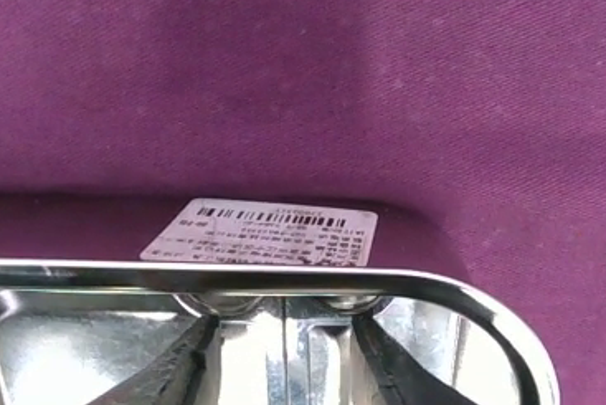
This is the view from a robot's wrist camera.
Is the purple cloth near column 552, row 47 rightward of where the gripper currently is? Format: JSON
Answer: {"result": true}
From the fingertips, how far forward (along the gripper axis) is the purple cloth, in mm? Format: JSON
Answer: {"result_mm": 28}
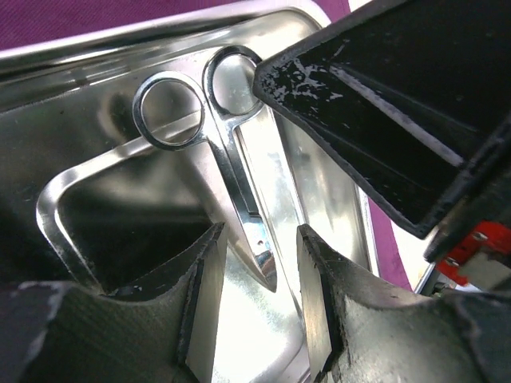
Is the purple cloth near column 29, row 21 rightward of where the gripper currently is? Format: JSON
Answer: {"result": false}
From the fingertips, how far forward (along the gripper axis) is the scissors, in mm? Format: JSON
Answer: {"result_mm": 38}
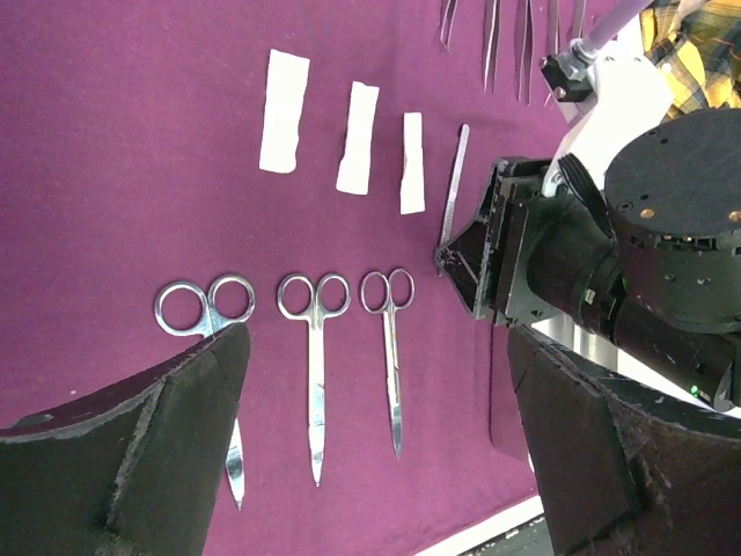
Is the scissors near column 212, row 321 rightward of where the gripper currently is? Format: JSON
Answer: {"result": false}
From the fingertips, how far forward (along the gripper axis) is the white strip near column 286, row 68, in mm? Format: JSON
Answer: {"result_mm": 186}
